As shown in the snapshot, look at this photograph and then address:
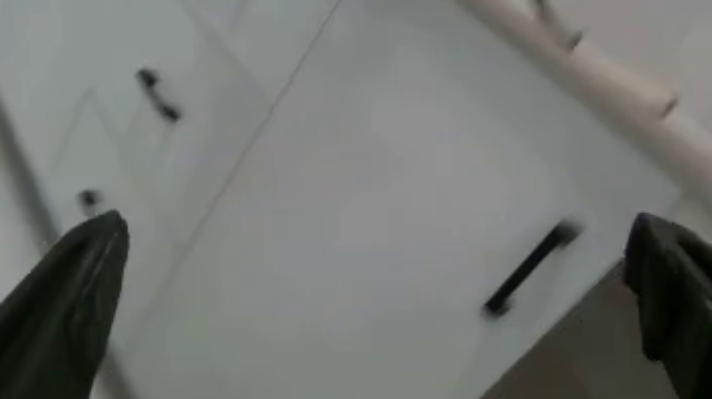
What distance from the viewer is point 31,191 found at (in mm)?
1207

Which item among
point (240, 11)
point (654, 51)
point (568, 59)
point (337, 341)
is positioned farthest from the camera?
point (654, 51)

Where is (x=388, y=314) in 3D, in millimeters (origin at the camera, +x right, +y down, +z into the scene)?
(30, 111, 623)

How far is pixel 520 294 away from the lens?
21.04 inches

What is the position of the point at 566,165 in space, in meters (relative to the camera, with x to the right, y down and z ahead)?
(0.163, -0.026, 0.520)

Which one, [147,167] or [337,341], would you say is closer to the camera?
[337,341]

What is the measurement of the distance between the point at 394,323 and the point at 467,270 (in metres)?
0.095

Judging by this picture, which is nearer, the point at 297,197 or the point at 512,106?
the point at 512,106

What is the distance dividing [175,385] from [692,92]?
0.880 m

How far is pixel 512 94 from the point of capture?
1.838 ft

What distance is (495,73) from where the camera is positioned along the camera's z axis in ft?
1.881

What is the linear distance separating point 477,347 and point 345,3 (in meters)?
0.382

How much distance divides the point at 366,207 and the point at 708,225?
12.18 inches

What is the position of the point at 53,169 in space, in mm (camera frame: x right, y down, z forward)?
(-545, -53, 1176)

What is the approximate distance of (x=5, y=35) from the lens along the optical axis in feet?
4.395

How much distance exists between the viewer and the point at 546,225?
0.526 meters

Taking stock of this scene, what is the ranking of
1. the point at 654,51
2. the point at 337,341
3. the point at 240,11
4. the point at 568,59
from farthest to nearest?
the point at 654,51, the point at 240,11, the point at 337,341, the point at 568,59

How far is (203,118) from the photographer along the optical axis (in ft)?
2.847

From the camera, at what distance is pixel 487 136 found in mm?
571

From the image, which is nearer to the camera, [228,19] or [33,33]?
[228,19]

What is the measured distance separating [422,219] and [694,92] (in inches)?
25.72

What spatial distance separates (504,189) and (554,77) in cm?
9.6

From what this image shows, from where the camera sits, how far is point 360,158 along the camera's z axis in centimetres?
66.9
